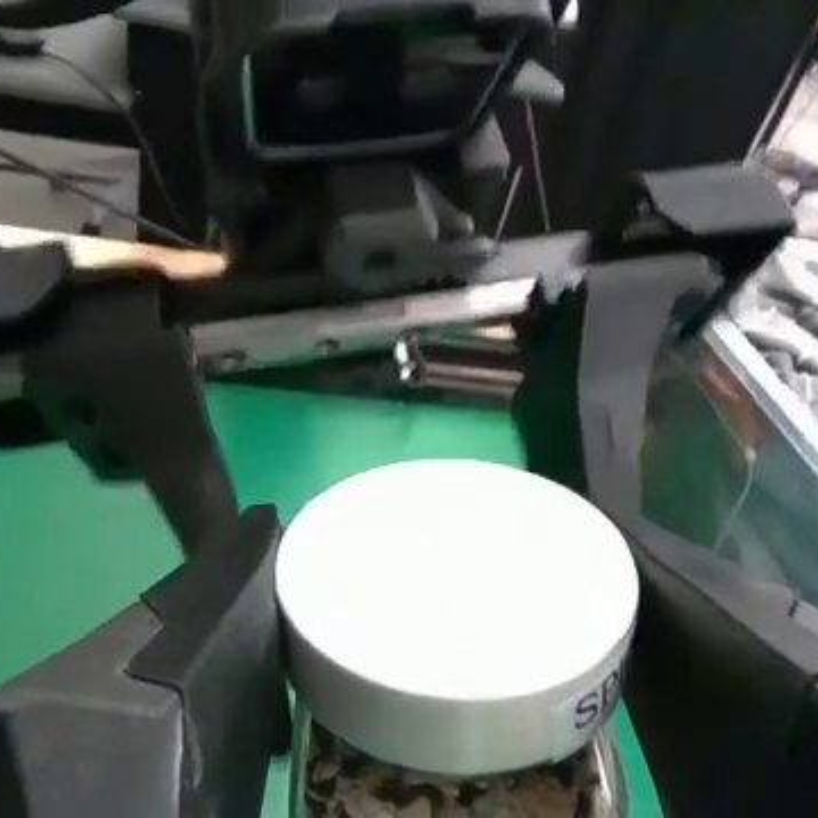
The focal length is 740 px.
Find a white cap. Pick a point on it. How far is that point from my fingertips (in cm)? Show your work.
Where the fingertips would meet: pixel (448, 539), depth ≈ 10.9 cm
White cap: pixel (457, 596), depth ≈ 8.3 cm
Forward = object depth − fingertip depth = 8.3 − 10.9 = -2.6 cm
Right of the fingertips ≈ -0.1 cm
Down from the fingertips ≈ 0.2 cm
Total distance = √(forward² + right² + down²) = √((-2.6)² + (-0.1)² + 0.2²) = 2.6 cm
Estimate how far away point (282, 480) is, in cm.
43.1
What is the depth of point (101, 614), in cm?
33.8
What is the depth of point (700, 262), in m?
0.15
